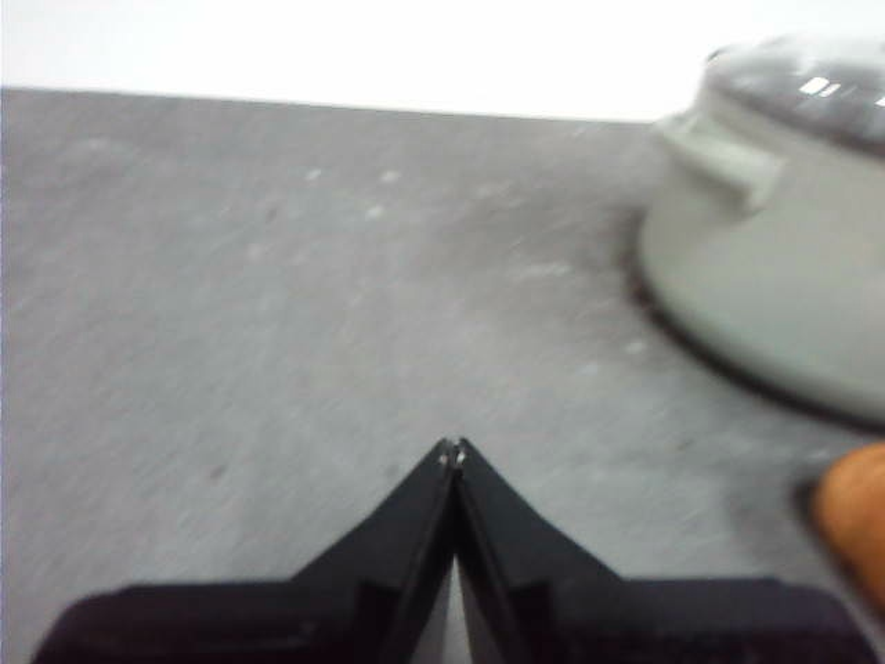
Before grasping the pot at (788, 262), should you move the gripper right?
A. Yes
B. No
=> A
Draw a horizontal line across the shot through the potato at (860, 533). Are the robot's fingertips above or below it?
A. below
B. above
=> B
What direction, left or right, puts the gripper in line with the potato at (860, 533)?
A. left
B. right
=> B
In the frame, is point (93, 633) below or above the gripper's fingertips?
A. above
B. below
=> B
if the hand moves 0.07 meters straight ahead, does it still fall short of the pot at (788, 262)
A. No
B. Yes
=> B
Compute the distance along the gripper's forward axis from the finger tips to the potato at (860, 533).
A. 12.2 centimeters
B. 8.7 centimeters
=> B
